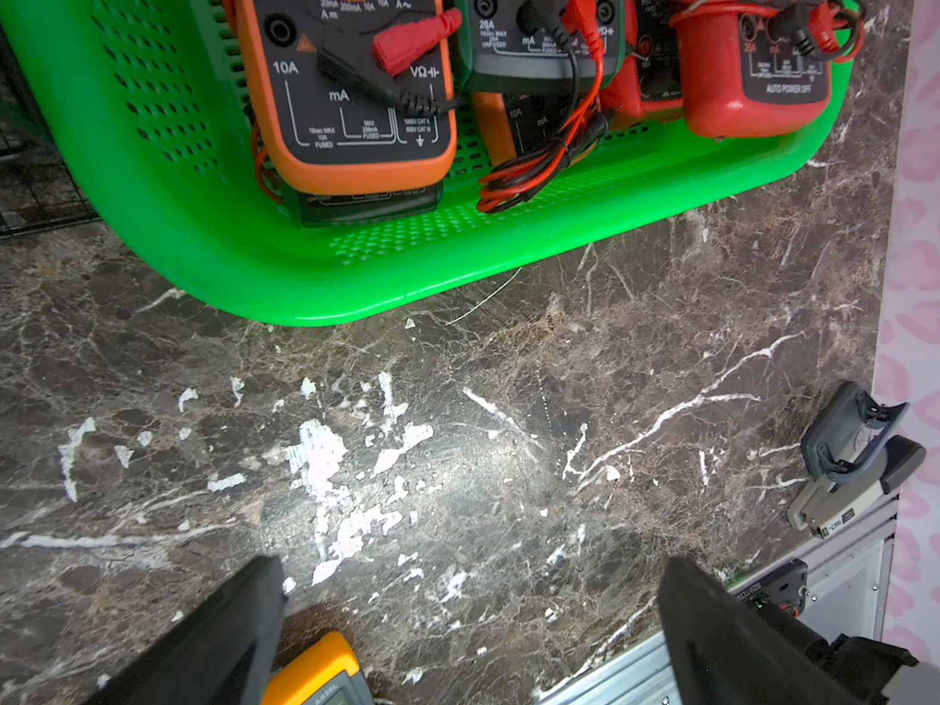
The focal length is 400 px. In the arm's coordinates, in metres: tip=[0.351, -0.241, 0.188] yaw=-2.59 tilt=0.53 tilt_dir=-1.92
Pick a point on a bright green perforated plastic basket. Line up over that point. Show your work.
Bright green perforated plastic basket: pixel (135, 70)
Spot straight below the gripper: (357, 401)
Error right in the image ≈ -0.080 m
Error up in the image ≈ 0.136 m
Image right, in the arm's axes = (cos(yaw), sin(yaw)) = (cos(-2.59), sin(-2.59)) = (-0.852, -0.524)
Image up, in the arm's axes = (-sin(yaw), cos(yaw)) = (0.524, -0.852)
Move = error right × image right + error up × image up = -0.080 × (-0.852, -0.524) + 0.136 × (0.524, -0.852) = (0.139, -0.074) m
New position = tip + move = (0.351, -0.241) + (0.139, -0.074) = (0.490, -0.315) m
Distance to move = √(0.139² + (-0.074)²) = 0.157 m
Already lined up (within 0.02 m)? 0.157 ≥ 0.02, so no
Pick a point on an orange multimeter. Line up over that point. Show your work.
Orange multimeter: pixel (343, 144)
Spot straight below the gripper: (357, 401)
Error right in the image ≈ -0.013 m
Error up in the image ≈ 0.115 m
Image right, in the arm's axes = (cos(yaw), sin(yaw)) = (cos(-2.59), sin(-2.59)) = (-0.852, -0.524)
Image up, in the arm's axes = (-sin(yaw), cos(yaw)) = (0.524, -0.852)
Move = error right × image right + error up × image up = -0.013 × (-0.852, -0.524) + 0.115 × (0.524, -0.852) = (0.071, -0.091) m
New position = tip + move = (0.351, -0.241) + (0.071, -0.091) = (0.422, -0.332) m
Distance to move = √(0.071² + (-0.091)²) = 0.115 m
Already lined up (within 0.02 m)? 0.115 ≥ 0.02, so no
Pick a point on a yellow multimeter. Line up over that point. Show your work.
Yellow multimeter: pixel (320, 682)
Spot straight below the gripper: (357, 401)
Error right in the image ≈ -0.032 m
Error up in the image ≈ -0.152 m
Image right, in the arm's axes = (cos(yaw), sin(yaw)) = (cos(-2.59), sin(-2.59)) = (-0.852, -0.524)
Image up, in the arm's axes = (-sin(yaw), cos(yaw)) = (0.524, -0.852)
Move = error right × image right + error up × image up = -0.032 × (-0.852, -0.524) + (-0.152) × (0.524, -0.852) = (-0.052, 0.146) m
New position = tip + move = (0.351, -0.241) + (-0.052, 0.146) = (0.299, -0.095) m
Distance to move = √((-0.052)² + 0.146²) = 0.155 m
Already lined up (within 0.02 m)? 0.155 ≥ 0.02, so no
